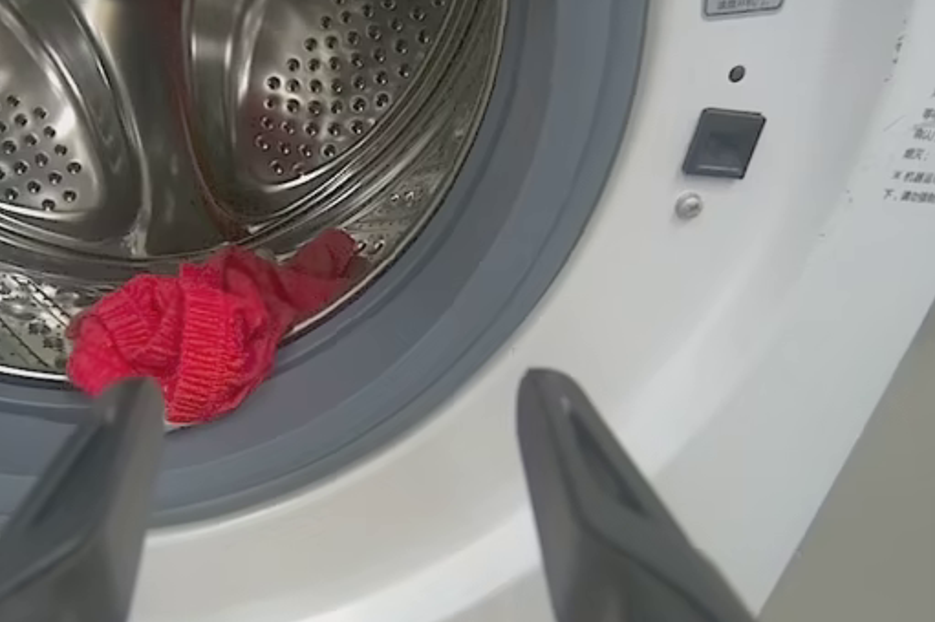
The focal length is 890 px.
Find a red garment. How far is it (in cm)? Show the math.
Pixel: (185, 326)
Edges: (71, 379), (331, 298)
Span in pixels = sqrt((331 - 71)^2 + (379 - 298)^2) = 272 px
True span: about 11.1 cm
Depth = focal length * true span / span in pixels = 890 * 11.1 / 272 = 36.3 cm
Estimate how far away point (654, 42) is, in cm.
26.5
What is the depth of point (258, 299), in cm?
35.4
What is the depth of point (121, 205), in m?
0.649
